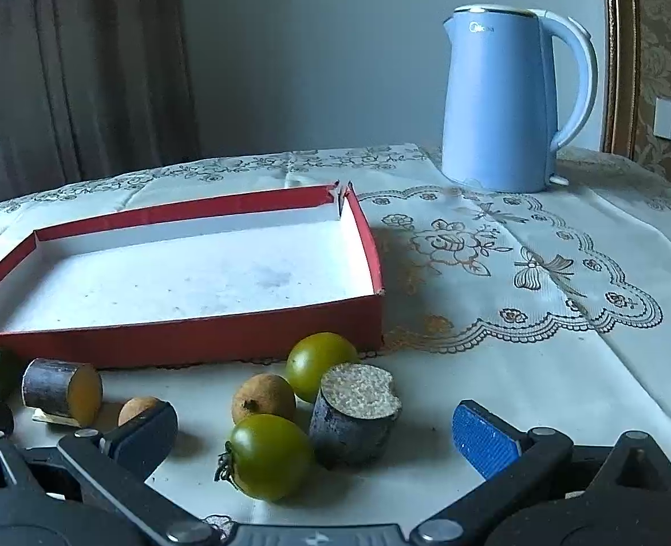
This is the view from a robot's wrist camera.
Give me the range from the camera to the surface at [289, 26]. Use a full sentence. The surface at [289, 26] sits 109.5 cm from the camera.
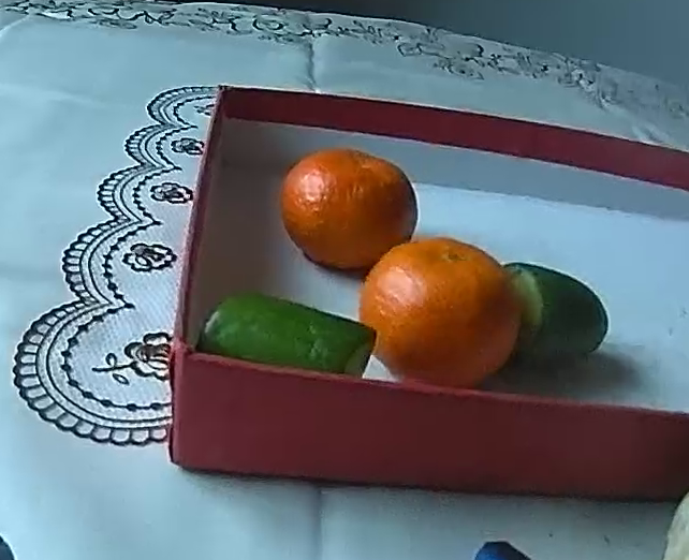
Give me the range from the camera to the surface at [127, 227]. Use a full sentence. The surface at [127, 227] sits 27.5 cm from the camera.
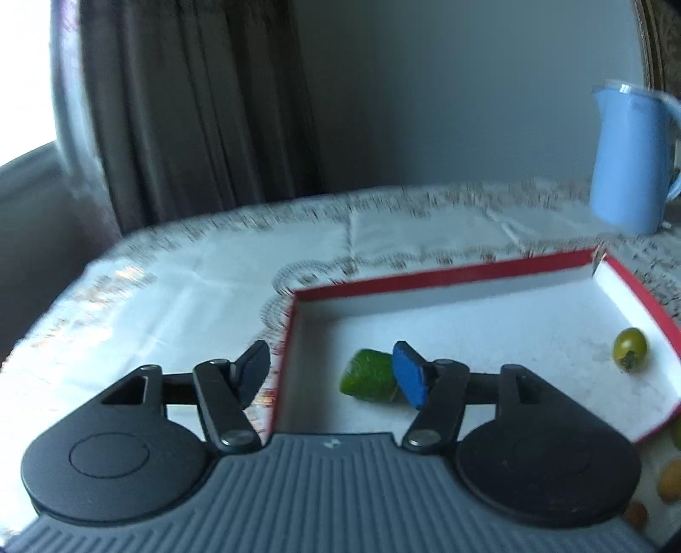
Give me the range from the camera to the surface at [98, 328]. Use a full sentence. The surface at [98, 328] sits 30.5 cm from the camera.
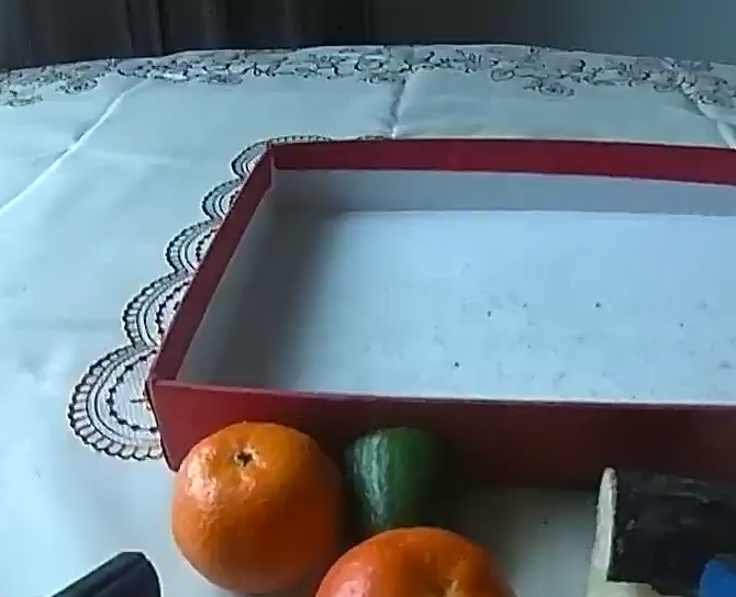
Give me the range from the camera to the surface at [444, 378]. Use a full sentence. The surface at [444, 378] sits 26.4 cm from the camera.
